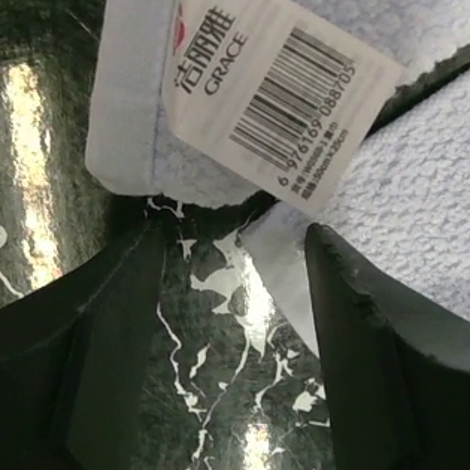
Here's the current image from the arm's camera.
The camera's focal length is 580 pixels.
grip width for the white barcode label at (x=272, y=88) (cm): 3.7
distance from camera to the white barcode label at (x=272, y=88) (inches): 3.9
